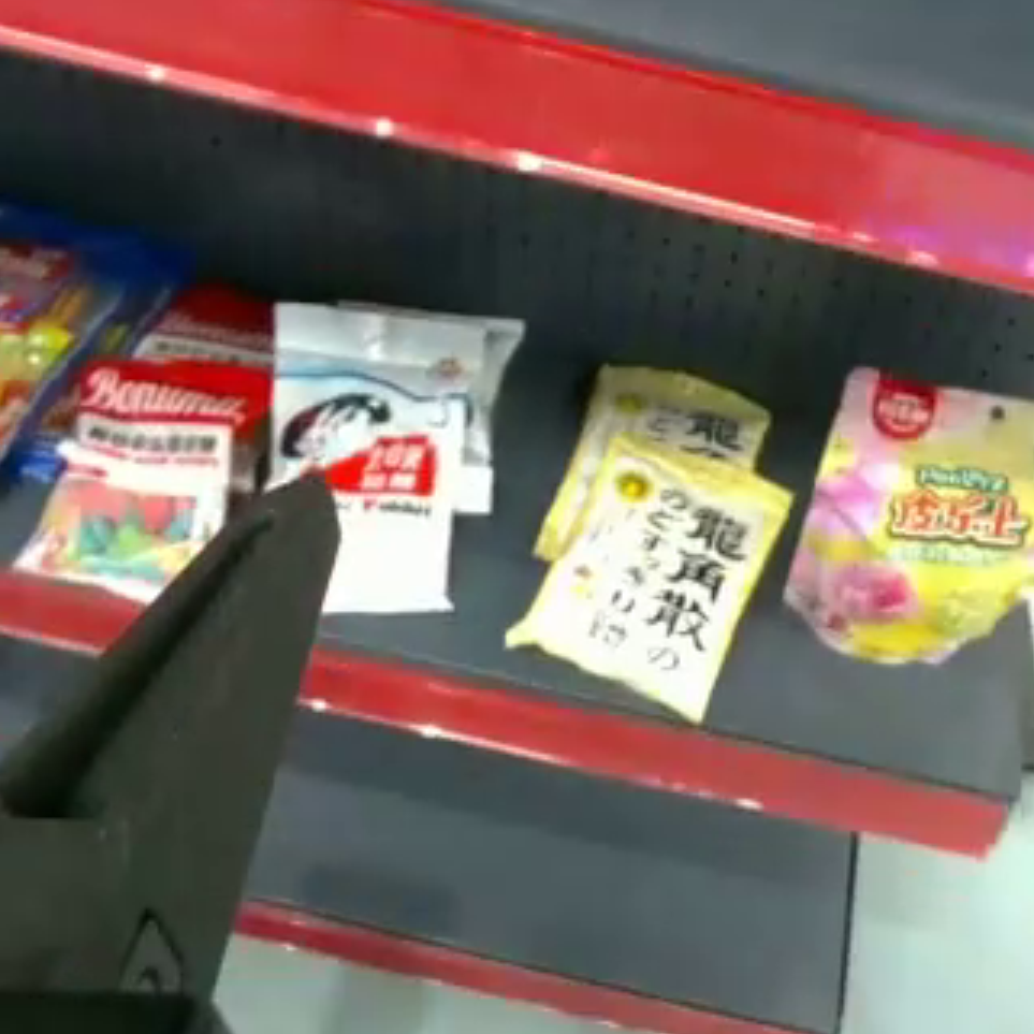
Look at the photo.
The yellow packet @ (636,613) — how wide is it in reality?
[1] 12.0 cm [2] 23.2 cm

1

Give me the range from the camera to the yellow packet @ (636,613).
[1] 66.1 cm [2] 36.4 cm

1

